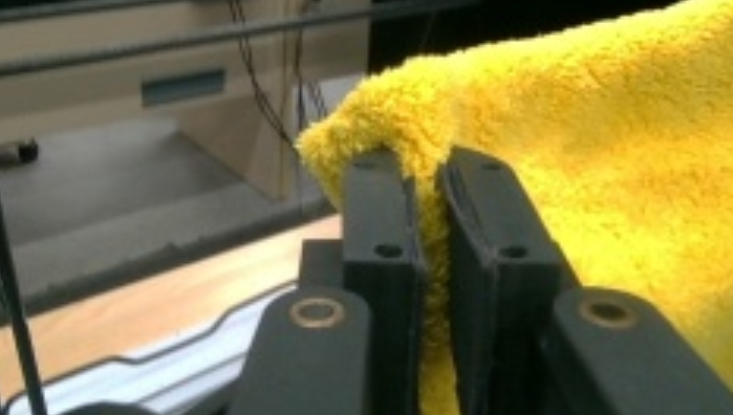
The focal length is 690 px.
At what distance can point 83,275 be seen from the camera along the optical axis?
1550 mm

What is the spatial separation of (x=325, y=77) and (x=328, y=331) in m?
1.770

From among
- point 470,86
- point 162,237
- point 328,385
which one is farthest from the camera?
point 162,237

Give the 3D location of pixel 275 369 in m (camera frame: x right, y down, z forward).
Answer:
(-0.008, 0.015, 0.063)

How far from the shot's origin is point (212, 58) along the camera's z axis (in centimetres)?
159.6

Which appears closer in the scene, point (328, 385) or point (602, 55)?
point (328, 385)

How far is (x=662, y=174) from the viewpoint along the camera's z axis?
162mm

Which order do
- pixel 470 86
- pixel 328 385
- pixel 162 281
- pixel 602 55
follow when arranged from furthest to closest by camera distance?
pixel 162 281 → pixel 602 55 → pixel 470 86 → pixel 328 385

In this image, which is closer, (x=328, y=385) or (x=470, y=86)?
(x=328, y=385)

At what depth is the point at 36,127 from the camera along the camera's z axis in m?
1.404

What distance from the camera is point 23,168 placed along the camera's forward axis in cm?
196.1

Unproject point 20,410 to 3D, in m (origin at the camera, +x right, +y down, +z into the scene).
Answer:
(-0.206, 0.121, 0.408)

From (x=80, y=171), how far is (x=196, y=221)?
45.7 centimetres

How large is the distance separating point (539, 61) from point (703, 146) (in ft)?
0.174

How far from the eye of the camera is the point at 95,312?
20.50 inches

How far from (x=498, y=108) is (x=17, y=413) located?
387 millimetres

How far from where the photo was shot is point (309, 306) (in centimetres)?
7.3

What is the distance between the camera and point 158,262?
161.9cm

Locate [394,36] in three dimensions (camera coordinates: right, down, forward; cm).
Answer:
(6.7, -41.3, 162.5)

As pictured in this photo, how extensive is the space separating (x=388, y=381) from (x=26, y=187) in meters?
2.023

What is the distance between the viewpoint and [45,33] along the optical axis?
132.5cm

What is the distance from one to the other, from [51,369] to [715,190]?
43.7 cm
